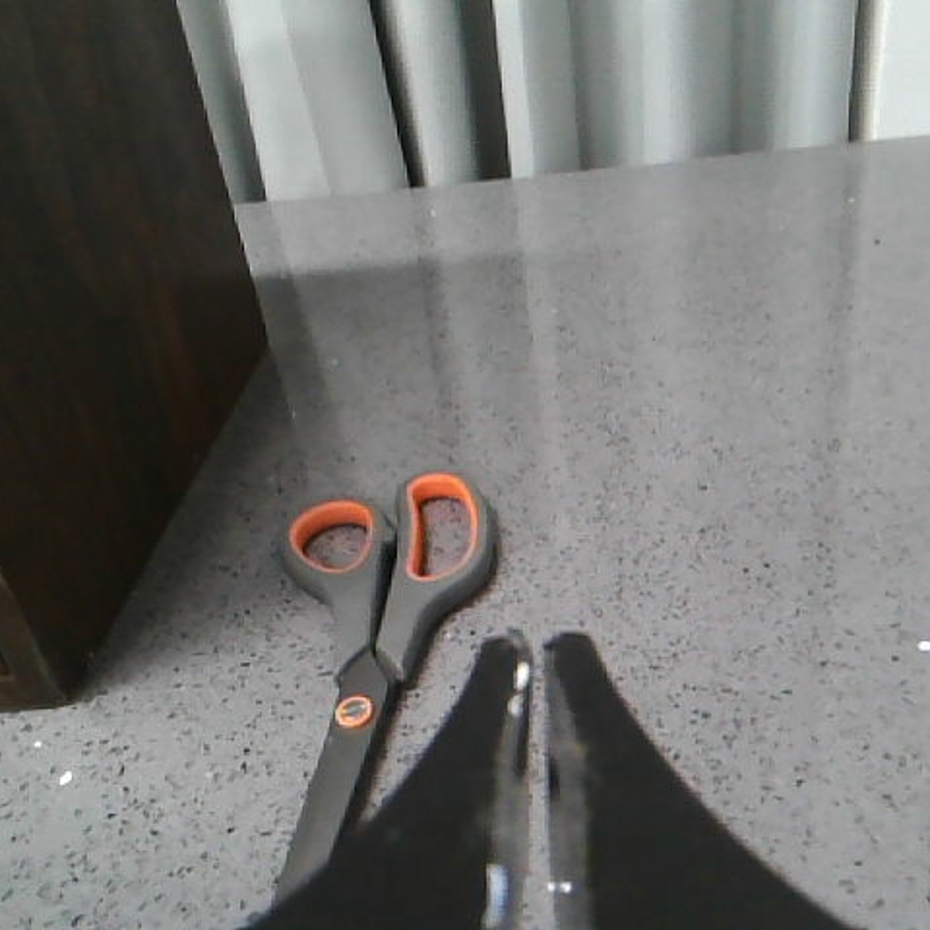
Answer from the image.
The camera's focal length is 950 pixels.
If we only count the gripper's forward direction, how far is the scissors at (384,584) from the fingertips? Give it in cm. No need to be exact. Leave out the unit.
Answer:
19
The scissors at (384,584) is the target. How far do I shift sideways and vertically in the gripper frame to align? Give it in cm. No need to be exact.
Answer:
left by 5 and down by 9
